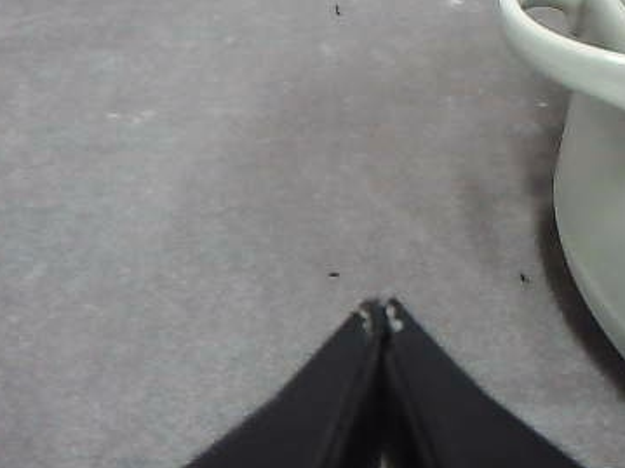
Tell me the distance from the camera to the spot at pixel column 60, row 122. Give it in cm.
Answer: 40.3 centimetres.
From the camera, how far is the spot at pixel column 6, row 284 in cm?
Answer: 31.5 centimetres.
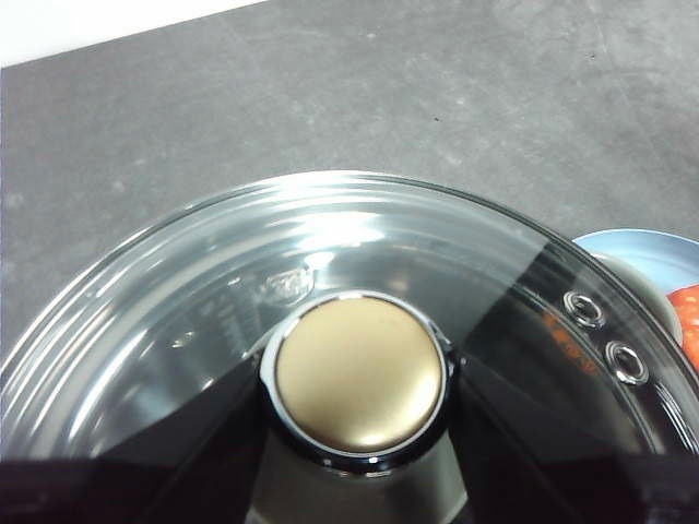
Tell me the distance from the camera to the spot at pixel column 258, row 58. Give it in cm.
Answer: 54.3 centimetres.
From the camera, how far is the spot at pixel column 362, row 52 in cm?
Answer: 55.8 centimetres.
